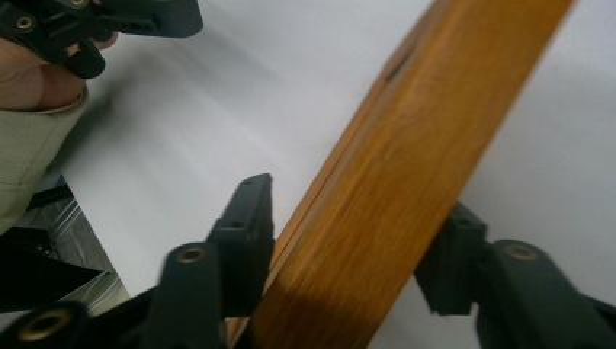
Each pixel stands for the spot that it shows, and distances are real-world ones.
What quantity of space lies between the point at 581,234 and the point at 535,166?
0.035 meters

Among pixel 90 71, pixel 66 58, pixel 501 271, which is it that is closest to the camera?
pixel 501 271

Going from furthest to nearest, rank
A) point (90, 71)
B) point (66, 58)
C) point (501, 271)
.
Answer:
point (90, 71), point (66, 58), point (501, 271)

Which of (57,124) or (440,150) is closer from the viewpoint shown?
(440,150)

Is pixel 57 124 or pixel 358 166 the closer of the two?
pixel 358 166

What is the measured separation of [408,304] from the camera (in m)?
0.156

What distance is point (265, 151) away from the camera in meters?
0.208

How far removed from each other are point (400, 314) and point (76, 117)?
0.273 metres

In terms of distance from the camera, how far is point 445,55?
6.7 cm

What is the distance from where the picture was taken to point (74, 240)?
1.224 metres

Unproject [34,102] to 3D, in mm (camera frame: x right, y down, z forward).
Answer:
(-191, -50, 219)

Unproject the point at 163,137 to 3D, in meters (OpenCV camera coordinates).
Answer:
(-0.111, -0.028, 0.243)

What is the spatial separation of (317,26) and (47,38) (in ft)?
0.494

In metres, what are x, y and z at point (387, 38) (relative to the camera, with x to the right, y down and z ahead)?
(0.050, -0.084, 0.196)

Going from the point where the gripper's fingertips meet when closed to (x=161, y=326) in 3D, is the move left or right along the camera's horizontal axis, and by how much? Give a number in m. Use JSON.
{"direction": "left", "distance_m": 0.032}

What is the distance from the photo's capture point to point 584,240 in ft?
0.450

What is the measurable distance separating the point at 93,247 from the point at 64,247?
0.508ft

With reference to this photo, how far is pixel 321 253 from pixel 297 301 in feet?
0.041

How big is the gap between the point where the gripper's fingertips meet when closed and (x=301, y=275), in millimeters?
46

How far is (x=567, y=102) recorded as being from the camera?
0.499 feet

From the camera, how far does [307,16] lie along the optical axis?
0.730ft

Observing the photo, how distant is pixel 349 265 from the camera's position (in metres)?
0.070

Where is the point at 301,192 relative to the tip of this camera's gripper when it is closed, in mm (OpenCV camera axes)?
(-12, 5, 79)

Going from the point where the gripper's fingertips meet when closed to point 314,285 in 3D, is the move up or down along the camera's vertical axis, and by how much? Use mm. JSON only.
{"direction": "down", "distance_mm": 18}

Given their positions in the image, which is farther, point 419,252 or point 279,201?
point 279,201

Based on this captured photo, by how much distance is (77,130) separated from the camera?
283mm

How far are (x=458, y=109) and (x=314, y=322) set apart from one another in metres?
0.056
